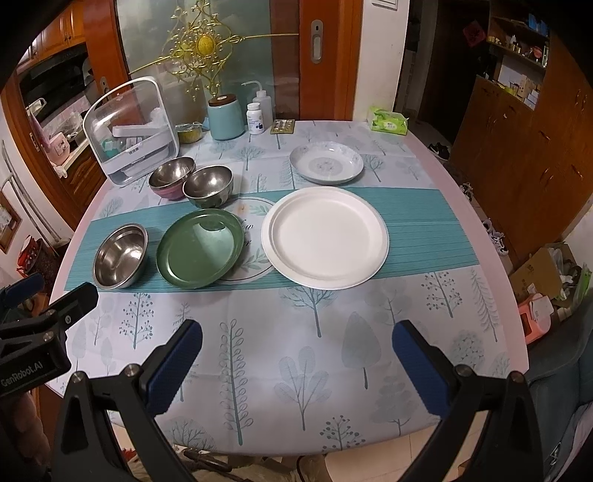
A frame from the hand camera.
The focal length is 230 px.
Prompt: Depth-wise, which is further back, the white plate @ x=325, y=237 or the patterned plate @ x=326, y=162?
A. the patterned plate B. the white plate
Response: A. the patterned plate

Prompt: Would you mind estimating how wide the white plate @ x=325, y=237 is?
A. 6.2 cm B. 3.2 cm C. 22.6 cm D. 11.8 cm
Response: C. 22.6 cm

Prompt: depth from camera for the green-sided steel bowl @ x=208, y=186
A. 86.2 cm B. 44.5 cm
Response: B. 44.5 cm

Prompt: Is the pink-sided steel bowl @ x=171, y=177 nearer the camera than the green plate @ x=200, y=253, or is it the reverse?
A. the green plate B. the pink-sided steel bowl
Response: A. the green plate

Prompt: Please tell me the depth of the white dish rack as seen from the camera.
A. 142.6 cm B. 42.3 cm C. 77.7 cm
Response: B. 42.3 cm

